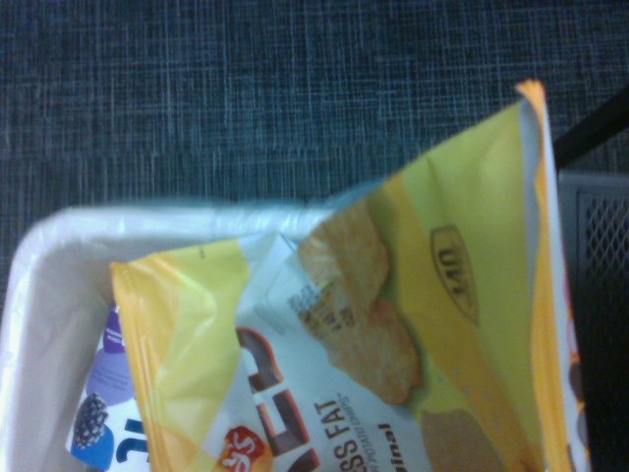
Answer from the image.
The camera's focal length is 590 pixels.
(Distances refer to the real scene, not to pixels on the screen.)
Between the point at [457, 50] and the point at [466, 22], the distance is 2.1 cm.
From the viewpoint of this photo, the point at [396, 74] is 41.0 cm away.
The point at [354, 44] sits 41.3 cm from the camera.
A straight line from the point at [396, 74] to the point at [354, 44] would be 3.6 cm long.
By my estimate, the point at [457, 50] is 41.1 cm from the camera.
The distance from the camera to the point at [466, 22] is 41.3 cm.
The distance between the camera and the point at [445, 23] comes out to 41.3 cm.
